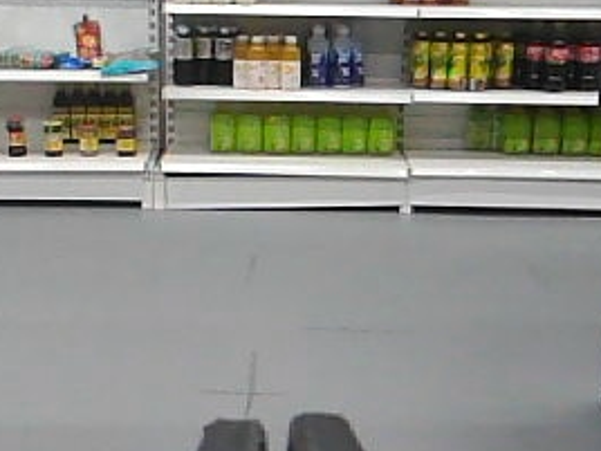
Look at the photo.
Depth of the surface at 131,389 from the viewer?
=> 2.47m.
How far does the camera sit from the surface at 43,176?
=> 3.90m.
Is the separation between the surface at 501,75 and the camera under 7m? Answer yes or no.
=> Yes.
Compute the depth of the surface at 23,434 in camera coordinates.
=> 2.24m.
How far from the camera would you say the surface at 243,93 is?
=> 3.88m.
